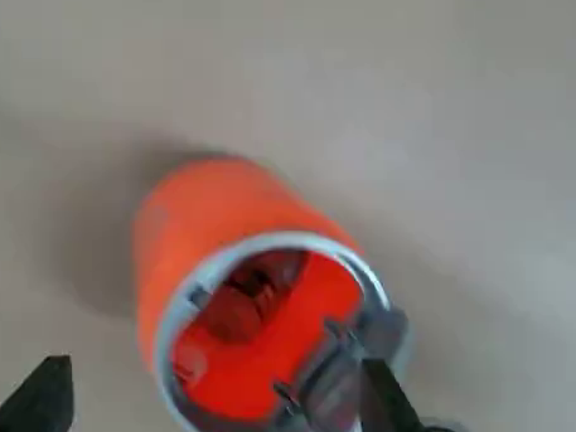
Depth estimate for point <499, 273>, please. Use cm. Approximately 64.5 centimeters
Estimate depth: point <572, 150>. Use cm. Approximately 61.8 centimeters
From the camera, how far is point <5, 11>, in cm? Approximately 39.8 centimeters
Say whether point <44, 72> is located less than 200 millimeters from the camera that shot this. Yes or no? No
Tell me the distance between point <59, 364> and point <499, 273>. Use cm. Approximately 61.1 centimeters
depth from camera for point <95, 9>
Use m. Approximately 0.419 meters
